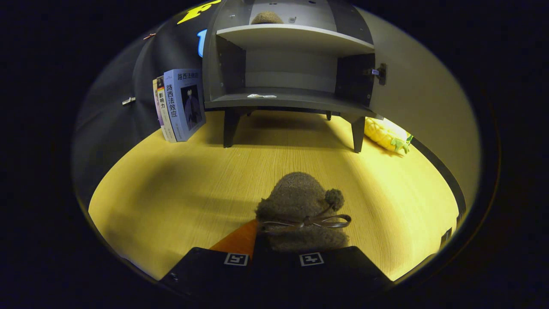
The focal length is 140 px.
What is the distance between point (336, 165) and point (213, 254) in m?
0.280

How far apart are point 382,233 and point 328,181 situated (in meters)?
0.145

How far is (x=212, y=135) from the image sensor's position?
383mm

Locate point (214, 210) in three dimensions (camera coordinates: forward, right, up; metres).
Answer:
(0.174, -0.090, -0.082)

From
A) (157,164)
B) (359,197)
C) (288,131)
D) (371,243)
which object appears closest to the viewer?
(371,243)

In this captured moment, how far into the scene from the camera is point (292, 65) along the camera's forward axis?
1.258ft

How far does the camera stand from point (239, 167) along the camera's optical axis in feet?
0.863

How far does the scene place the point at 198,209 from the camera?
171mm

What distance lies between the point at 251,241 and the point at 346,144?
36.7cm

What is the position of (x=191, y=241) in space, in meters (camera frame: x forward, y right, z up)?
(0.123, -0.109, -0.119)

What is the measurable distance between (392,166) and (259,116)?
1.603ft

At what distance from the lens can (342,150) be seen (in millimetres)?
333

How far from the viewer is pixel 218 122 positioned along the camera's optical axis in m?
0.479

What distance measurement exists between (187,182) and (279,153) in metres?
0.202

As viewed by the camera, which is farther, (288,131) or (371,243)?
(288,131)

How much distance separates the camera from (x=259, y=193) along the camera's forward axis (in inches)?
8.19

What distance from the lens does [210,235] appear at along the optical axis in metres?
0.138

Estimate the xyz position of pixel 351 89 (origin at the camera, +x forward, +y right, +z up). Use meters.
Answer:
(0.306, 0.205, 0.228)

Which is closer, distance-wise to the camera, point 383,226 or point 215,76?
point 383,226

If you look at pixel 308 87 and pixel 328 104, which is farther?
pixel 308 87

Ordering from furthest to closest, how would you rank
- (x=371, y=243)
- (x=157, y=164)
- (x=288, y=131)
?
(x=288, y=131), (x=157, y=164), (x=371, y=243)

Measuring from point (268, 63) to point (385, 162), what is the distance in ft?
1.686

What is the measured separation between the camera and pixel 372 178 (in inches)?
9.52
